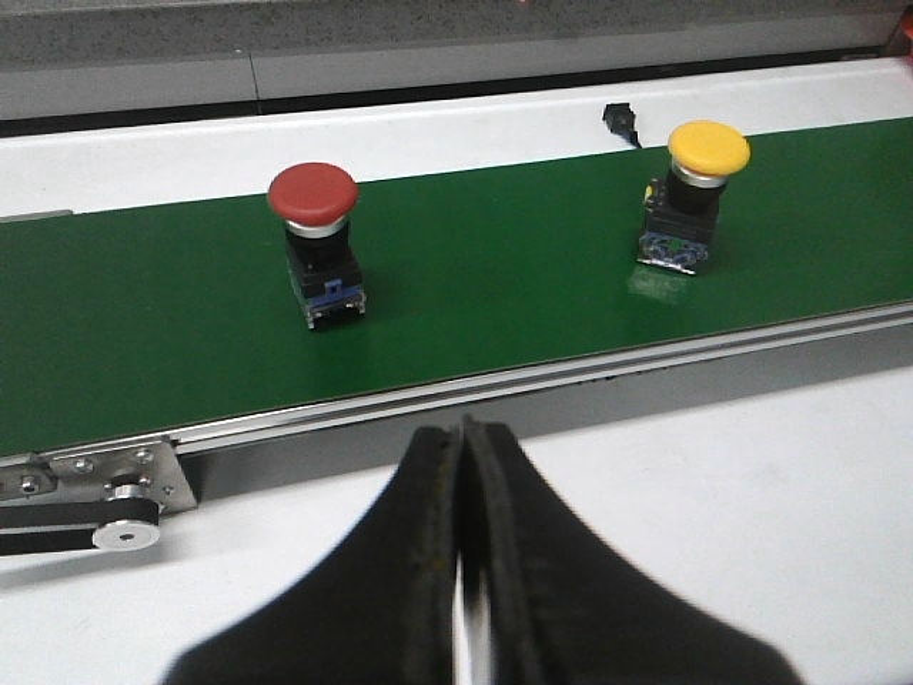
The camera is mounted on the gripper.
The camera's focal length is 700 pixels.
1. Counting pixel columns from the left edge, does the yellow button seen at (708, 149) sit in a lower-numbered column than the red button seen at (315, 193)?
no
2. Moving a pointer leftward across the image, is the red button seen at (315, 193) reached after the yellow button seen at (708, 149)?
yes
